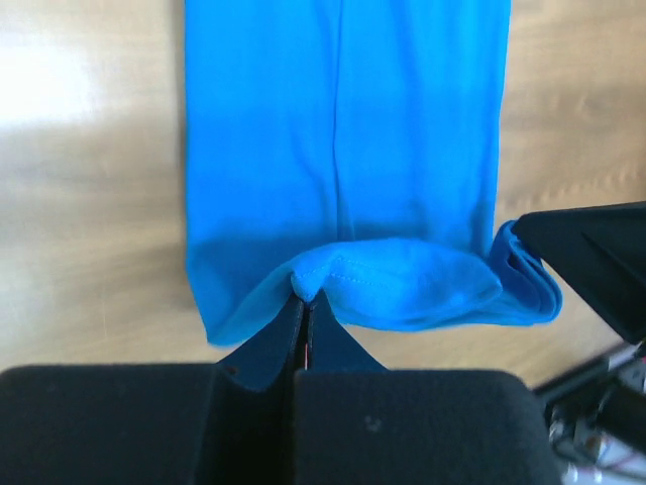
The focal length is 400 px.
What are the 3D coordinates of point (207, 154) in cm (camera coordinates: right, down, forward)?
(-5.6, -4.4, 18.6)

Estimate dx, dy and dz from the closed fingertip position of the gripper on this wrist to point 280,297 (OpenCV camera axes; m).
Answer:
(-0.012, 0.001, 0.010)

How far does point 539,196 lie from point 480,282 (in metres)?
0.157

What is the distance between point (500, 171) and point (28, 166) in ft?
0.910

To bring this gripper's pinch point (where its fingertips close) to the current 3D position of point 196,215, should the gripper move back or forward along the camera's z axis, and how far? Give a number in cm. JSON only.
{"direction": "forward", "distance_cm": 4.3}

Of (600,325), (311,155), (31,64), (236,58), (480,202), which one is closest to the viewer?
(31,64)

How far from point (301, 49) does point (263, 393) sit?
0.604ft

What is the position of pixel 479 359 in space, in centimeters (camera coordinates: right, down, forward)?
(12.9, 9.3, 32.8)

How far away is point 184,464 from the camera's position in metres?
0.031

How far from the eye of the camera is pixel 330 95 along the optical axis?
20.5 centimetres

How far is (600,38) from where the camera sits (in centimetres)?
29.8

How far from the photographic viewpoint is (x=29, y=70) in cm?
15.2

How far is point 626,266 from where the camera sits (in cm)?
17.9

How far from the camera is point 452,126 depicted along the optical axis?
24.4 cm

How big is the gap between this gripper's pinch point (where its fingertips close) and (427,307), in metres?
0.068

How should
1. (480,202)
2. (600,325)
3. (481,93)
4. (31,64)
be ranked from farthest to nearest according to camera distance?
1. (600,325)
2. (480,202)
3. (481,93)
4. (31,64)

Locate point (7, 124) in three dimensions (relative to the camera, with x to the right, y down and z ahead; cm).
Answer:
(-12.4, -4.8, 15.3)

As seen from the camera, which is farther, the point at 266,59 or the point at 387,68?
the point at 387,68

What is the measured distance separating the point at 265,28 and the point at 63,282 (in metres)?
0.148

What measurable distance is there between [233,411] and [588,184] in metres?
0.384

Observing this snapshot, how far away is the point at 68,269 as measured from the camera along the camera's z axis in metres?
0.174

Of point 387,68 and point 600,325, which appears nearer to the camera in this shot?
point 387,68

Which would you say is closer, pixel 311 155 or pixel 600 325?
pixel 311 155

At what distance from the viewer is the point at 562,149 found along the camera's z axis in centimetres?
31.0

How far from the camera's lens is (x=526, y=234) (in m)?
0.215

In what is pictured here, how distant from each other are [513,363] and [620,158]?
0.207 metres

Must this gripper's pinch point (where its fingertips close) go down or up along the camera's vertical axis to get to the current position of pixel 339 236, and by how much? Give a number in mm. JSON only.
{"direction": "up", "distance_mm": 25}
